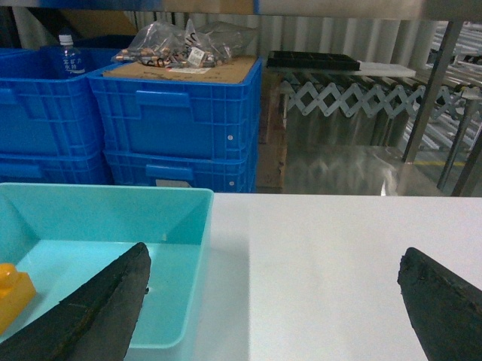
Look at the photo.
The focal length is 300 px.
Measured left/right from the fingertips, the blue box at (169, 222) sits 12.4 centimetres to the left.
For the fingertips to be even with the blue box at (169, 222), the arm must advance 28.5 centimetres.
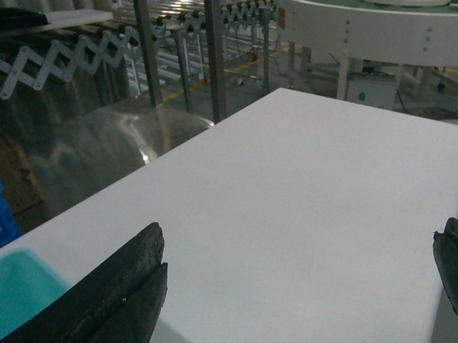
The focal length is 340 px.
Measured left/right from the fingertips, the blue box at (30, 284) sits 22.5 centimetres to the left.
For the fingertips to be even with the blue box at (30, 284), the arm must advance 12.4 centimetres.
